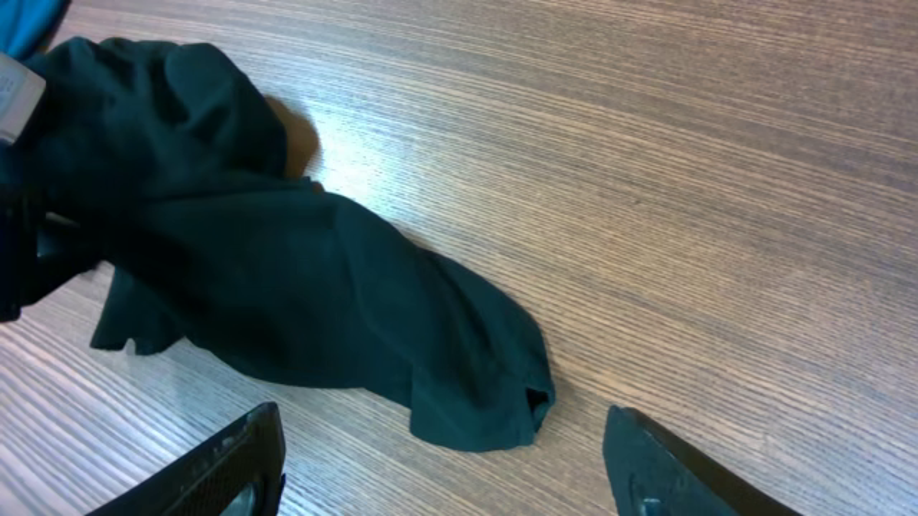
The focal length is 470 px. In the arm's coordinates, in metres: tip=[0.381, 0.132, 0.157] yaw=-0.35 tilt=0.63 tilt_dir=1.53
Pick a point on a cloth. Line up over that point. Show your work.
Cloth: at (268, 273)
Where the gripper would land: (521, 371)
Offset right in the picture ≈ -0.146 m
Offset up in the picture ≈ 0.054 m
Picture right, in the arm's axes = (cos(yaw), sin(yaw)) = (cos(-0.35), sin(-0.35)) = (0.939, -0.343)
Picture up, in the arm's axes = (-sin(yaw), cos(yaw)) = (0.343, 0.939)
Move = offset right × picture right + offset up × picture up = -0.146 × (0.939, -0.343) + 0.054 × (0.343, 0.939) = (-0.119, 0.101) m
Target = tip + move = (0.381, 0.132) + (-0.119, 0.101) = (0.262, 0.233) m
Length of the move = √((-0.119)² + 0.101²) = 0.156 m
Lined up before moving (within 0.02 m)? 0.156 ≥ 0.02, so no
